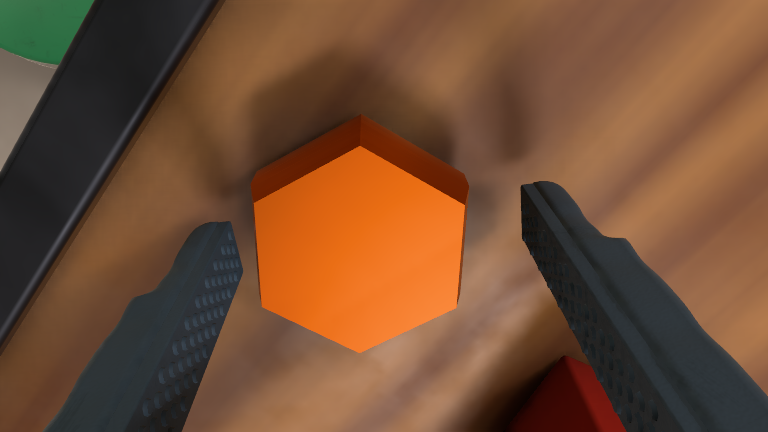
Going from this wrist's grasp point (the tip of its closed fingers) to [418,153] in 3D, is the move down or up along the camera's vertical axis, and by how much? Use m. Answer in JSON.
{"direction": "up", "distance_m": 0.021}

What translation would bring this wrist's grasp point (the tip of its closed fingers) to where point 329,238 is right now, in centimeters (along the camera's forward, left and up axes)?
(-0.9, 1.3, -0.2)

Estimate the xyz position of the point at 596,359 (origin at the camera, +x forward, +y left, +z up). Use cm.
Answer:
(11.3, -4.1, -2.7)

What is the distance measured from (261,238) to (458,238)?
2.09 inches

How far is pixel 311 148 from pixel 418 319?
5.8 centimetres

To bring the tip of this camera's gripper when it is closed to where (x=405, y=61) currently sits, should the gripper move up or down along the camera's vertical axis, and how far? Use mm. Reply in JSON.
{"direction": "up", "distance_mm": 48}

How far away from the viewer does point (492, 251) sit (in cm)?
19.6

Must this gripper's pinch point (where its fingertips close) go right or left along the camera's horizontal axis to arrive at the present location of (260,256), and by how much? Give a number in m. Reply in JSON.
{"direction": "left", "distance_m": 0.032}

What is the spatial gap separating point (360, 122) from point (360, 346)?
0.215 ft

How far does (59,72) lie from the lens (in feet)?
0.508

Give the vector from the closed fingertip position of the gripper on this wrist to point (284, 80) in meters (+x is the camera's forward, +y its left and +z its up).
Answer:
(0.003, 0.027, 0.043)

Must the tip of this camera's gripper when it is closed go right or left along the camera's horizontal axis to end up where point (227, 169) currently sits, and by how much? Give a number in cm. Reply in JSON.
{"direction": "left", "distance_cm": 4.7}

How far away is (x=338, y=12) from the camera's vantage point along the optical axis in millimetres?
164

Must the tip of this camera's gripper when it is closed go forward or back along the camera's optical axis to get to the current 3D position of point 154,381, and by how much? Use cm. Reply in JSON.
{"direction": "back", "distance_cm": 6.2}

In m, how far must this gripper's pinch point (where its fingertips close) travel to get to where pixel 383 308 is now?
0.023

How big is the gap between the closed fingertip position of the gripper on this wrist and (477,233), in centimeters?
4.1

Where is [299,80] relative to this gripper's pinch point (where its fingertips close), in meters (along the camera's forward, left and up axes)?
(0.004, 0.023, 0.043)

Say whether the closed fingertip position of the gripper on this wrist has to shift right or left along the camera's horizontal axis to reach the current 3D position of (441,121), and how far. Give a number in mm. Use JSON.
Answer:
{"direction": "right", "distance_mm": 19}

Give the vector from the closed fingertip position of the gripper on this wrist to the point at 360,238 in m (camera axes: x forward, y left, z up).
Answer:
(-0.008, 0.005, -0.002)

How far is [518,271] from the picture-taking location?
0.200 meters
